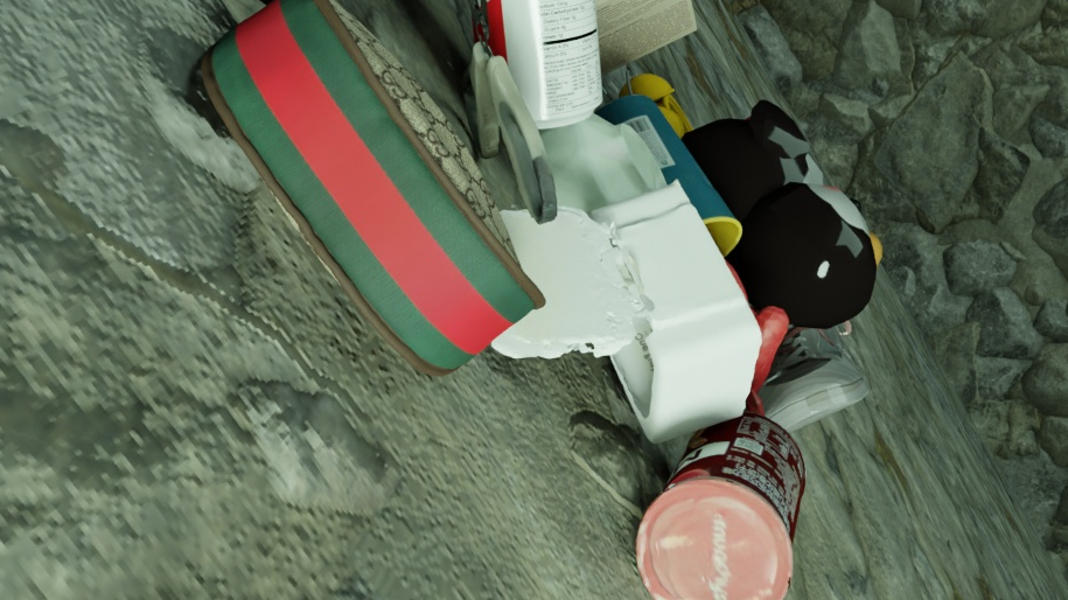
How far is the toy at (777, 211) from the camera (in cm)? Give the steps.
Endpoints: (729, 119), (837, 325)
Physical span: about 17.2 cm
Span in the image = sqrt((837 - 729)^2 + (325 - 119)^2) = 233 px
Focal length: about 1070 px
Depth = focal length * physical span / span in the image = 1070 * 17.2 / 233 = 79.0 cm
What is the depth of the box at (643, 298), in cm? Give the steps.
Endpoints: (492, 344), (760, 344)
Physical span: about 13.2 cm
Span in the image = 760 - 492 = 268 px
Depth = focal length * physical span / span in the image = 1070 * 13.2 / 268 = 52.7 cm
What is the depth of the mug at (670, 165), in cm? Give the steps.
Endpoints: (617, 98), (740, 237)
Physical span: about 13.0 cm
Span in the image = sqrt((740 - 617)^2 + (237 - 98)^2) = 186 px
Depth = focal length * physical span / span in the image = 1070 * 13.0 / 186 = 74.8 cm
